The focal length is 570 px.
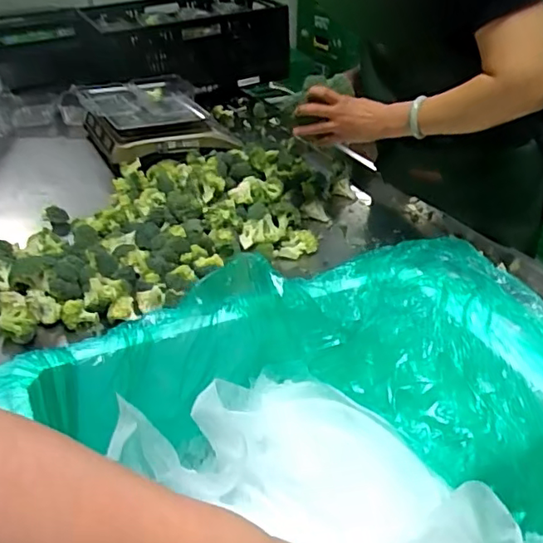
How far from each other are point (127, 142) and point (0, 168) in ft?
1.121

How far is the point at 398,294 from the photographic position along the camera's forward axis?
0.542m

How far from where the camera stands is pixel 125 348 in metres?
0.454

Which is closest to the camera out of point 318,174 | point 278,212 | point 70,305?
point 70,305

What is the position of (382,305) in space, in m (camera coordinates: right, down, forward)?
(0.103, 0.031, 0.529)

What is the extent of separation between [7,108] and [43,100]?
117mm

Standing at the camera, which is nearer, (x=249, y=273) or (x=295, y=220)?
(x=249, y=273)

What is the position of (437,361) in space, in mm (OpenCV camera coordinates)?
(142, 77, 487)

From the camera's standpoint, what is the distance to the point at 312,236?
1073mm

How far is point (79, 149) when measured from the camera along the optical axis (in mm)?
1386

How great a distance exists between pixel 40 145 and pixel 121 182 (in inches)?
14.09

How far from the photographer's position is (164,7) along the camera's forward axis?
1750 millimetres

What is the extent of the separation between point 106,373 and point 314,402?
0.538 ft

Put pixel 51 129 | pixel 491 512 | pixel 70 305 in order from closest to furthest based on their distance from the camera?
pixel 491 512, pixel 70 305, pixel 51 129

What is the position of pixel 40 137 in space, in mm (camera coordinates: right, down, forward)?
(-582, -338, 1433)

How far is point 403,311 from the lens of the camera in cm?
51.5

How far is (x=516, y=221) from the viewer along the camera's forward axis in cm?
108.2

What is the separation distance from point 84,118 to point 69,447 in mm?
1329

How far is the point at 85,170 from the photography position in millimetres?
1331

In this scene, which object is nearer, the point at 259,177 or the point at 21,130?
the point at 259,177

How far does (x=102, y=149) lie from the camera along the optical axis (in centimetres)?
132.5

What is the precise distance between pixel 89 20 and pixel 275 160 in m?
0.858

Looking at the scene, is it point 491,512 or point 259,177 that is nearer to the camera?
point 491,512
